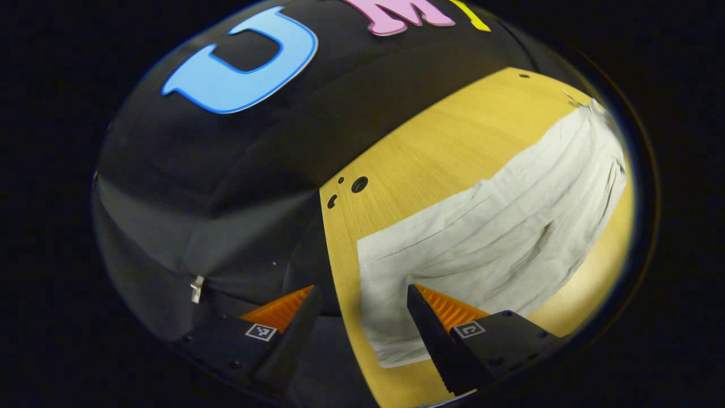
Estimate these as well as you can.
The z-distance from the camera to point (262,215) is 21.3 inches.
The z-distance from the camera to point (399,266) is 11.0 inches.
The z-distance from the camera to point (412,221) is 12.4 inches.
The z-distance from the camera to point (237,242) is 19.0 inches.
